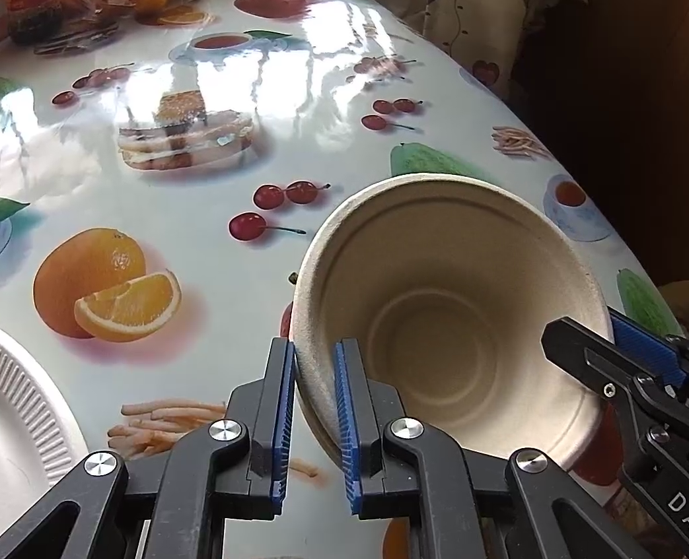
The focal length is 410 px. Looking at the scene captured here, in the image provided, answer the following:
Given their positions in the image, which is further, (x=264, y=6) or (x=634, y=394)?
(x=264, y=6)

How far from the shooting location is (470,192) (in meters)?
0.166

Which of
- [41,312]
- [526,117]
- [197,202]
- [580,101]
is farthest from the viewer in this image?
[580,101]

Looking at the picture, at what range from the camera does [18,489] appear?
115 mm

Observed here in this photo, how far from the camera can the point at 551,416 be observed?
145 mm

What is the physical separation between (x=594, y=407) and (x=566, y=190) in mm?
227

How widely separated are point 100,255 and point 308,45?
27.5cm

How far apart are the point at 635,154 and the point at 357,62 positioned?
30.15 inches

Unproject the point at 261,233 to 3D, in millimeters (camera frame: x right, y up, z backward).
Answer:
(-45, 25, -217)

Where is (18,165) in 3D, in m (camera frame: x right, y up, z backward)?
(-0.214, 0.072, -0.197)

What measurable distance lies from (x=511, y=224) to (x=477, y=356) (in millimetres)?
62

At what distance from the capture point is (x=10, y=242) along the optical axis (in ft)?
0.564

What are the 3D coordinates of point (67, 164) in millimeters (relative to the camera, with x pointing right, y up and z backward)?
(-175, 71, -207)

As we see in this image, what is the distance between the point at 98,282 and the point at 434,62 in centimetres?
35.6

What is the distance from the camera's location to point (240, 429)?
0.081 m

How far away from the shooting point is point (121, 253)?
7.47 inches

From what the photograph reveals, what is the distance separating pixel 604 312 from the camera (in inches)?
5.72

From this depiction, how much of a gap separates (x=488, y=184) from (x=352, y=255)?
0.068 meters

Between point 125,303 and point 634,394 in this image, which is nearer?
point 634,394

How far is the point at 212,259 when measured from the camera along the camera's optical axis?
202mm

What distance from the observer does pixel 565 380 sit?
14.9 cm

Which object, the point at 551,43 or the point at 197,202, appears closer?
the point at 197,202

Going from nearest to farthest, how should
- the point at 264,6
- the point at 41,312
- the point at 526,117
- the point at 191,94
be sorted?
the point at 41,312 → the point at 191,94 → the point at 264,6 → the point at 526,117
